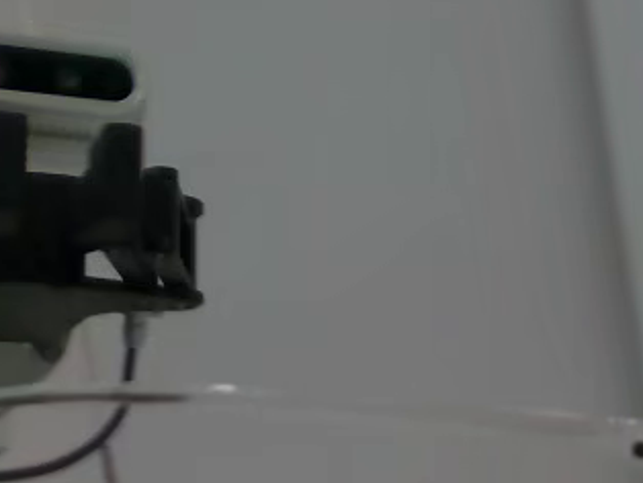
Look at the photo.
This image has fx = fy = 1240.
Find the distance between the point at x=392, y=195 and the point at x=320, y=64. Give it in inches. Reply in plain English.
Answer:
My estimate is 3.9 in.
So how far away from us is the point at x=338, y=398 in this picture? Give it in inches. Reply in plain English.
Answer:
32.2 in, roughly.
From this vantage point, how far off is the point at x=144, y=393? Give it in inches. Reply in plain English.
Answer:
That's 30.5 in.
